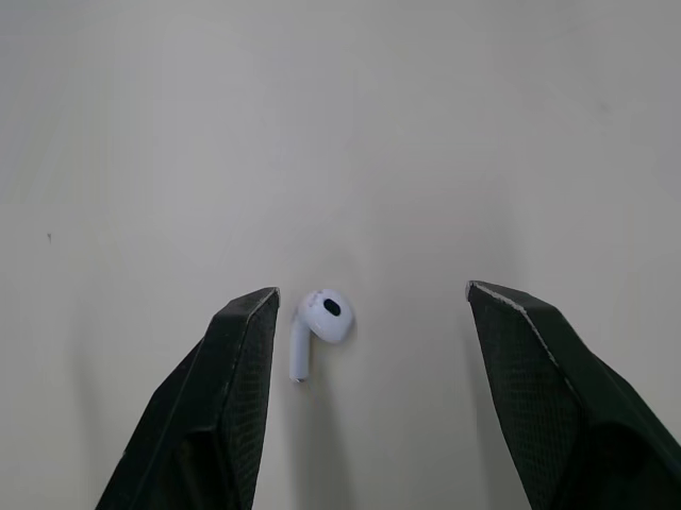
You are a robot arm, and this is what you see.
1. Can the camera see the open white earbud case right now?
no
2. Between the loose earbud and point x=663, y=448, which is nearer the lens?
point x=663, y=448
